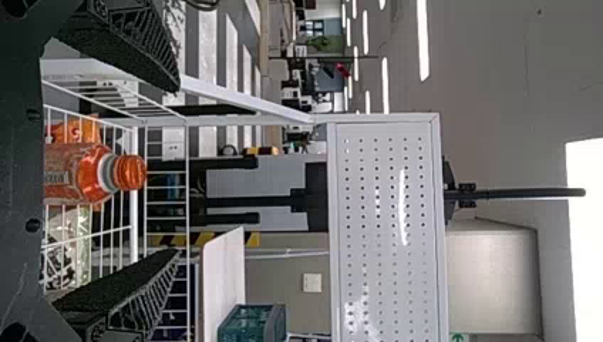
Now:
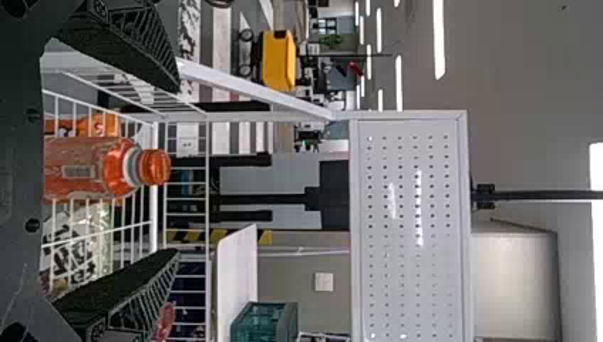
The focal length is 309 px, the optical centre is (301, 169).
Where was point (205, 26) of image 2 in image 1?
[190, 28]
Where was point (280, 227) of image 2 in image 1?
[268, 229]
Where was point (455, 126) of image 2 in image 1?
[429, 128]
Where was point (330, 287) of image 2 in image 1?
[319, 287]
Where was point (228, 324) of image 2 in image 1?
[215, 327]
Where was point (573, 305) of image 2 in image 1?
[553, 299]
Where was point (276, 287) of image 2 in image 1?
[264, 288]
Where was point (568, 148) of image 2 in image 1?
[546, 148]
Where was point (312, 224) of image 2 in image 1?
[298, 225]
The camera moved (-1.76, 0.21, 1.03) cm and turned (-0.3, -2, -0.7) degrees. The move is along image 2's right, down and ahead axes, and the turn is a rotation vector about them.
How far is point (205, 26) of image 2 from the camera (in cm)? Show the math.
In image 1: (190, 28)
Lens distortion: small
Without the rotation = (190, 28) rotated by (0.3, 2, 0.7) degrees = (203, 26)
Disparity in x = 203 − 205 = -2 px, too small to triangulate
Depth ≈ 301.0 cm
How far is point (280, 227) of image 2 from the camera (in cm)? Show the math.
In image 1: (268, 229)
Lens distortion: small
Without the rotation = (268, 229) rotated by (0.3, 2, 0.7) degrees = (278, 227)
Disparity in x = 278 − 280 = -2 px, too small to triangulate
Depth ≈ 221.3 cm
